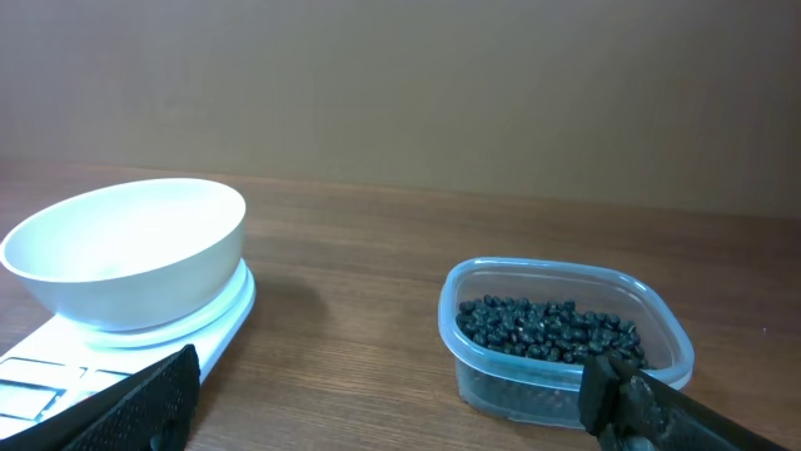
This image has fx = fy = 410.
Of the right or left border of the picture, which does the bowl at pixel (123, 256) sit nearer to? left
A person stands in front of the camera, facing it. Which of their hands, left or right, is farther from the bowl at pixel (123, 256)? left
